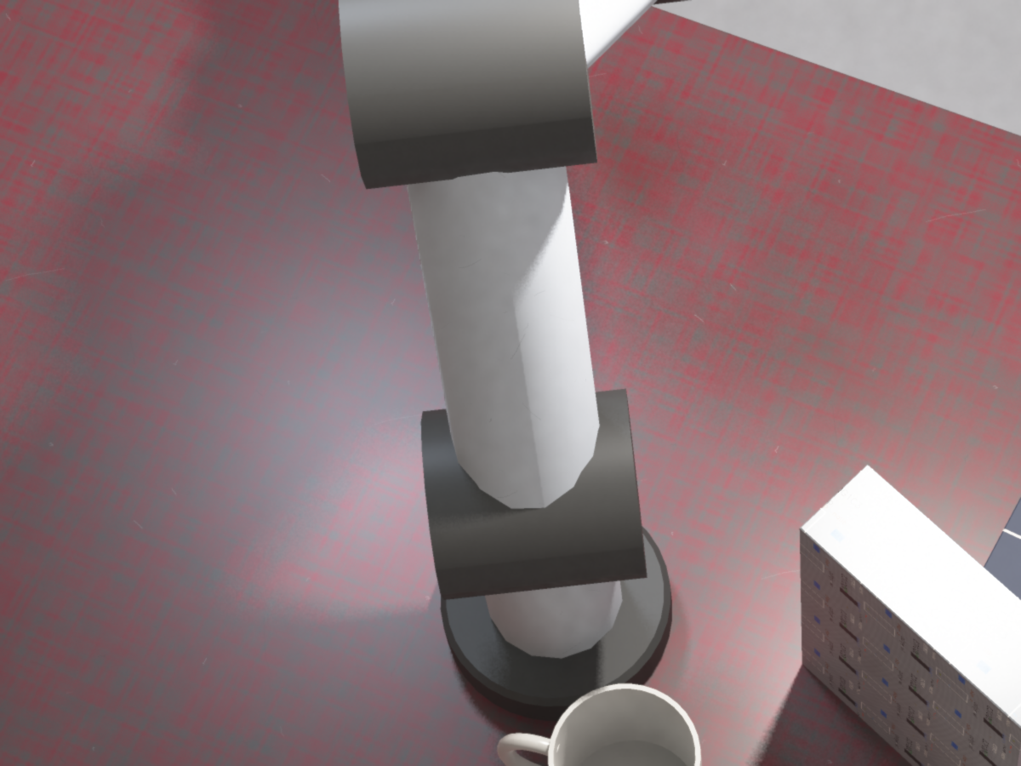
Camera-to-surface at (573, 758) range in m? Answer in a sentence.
The surface at (573, 758) has a depth from the camera of 2.03 m.
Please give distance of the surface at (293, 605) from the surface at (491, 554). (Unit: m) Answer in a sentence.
Going straight from the surface at (293, 605) to the surface at (491, 554) covers 0.27 m.
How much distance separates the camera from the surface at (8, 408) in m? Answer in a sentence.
From the lens, the surface at (8, 408) is about 2.20 m away.
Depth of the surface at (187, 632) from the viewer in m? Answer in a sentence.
The surface at (187, 632) is at a depth of 2.12 m.
